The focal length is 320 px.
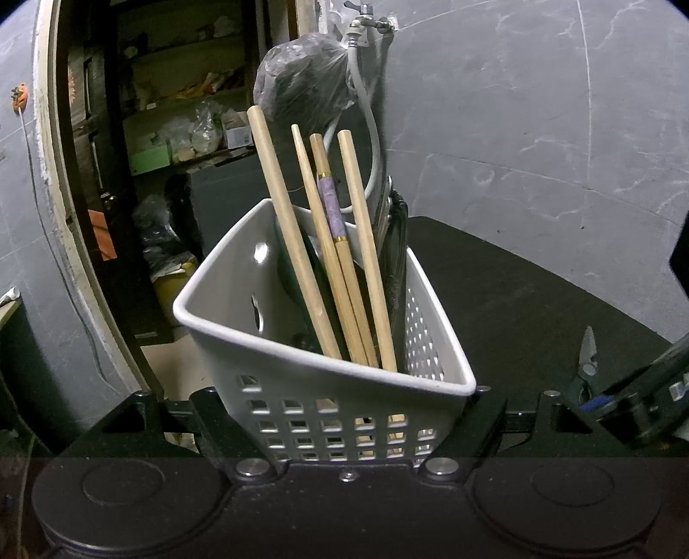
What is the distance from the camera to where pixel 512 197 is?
0.464 metres

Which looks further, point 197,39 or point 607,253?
point 197,39

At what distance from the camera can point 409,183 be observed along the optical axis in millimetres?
720

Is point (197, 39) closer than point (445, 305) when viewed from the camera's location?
No

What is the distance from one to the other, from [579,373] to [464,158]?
1.435 feet

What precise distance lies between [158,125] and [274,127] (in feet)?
4.750

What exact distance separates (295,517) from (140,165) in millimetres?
1997

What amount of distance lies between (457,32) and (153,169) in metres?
1.721

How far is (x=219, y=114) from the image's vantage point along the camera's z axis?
1.600m

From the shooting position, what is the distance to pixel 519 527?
0.038 m

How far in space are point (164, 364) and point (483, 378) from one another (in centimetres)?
155.3

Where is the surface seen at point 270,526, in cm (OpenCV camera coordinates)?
(-1.3, 3.9, 4.4)

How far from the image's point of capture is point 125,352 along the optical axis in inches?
31.58

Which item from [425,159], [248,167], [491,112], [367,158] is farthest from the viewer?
[248,167]

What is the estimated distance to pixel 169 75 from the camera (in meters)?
1.341

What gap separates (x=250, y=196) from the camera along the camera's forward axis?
43.07 inches

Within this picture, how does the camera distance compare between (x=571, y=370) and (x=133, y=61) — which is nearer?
(x=571, y=370)

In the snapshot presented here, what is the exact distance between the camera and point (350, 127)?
28.49 inches

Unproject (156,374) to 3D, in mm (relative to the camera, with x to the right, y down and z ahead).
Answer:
(-930, 377, 1332)

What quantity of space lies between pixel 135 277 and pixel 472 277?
1.573 meters

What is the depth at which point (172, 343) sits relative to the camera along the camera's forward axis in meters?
1.546

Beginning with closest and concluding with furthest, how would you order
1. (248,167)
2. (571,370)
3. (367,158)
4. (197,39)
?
(571,370) → (367,158) → (248,167) → (197,39)

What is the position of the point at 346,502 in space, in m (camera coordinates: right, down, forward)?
(0.000, 0.038, 0.050)
